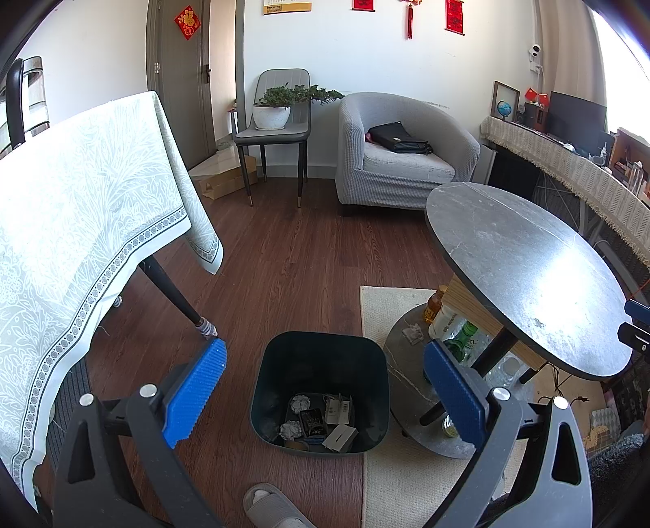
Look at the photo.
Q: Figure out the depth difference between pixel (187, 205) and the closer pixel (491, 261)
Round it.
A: Roughly 19cm
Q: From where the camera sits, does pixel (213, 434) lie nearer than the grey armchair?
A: Yes
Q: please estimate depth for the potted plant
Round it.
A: Roughly 113cm
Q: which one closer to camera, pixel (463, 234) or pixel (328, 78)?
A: Pixel (463, 234)
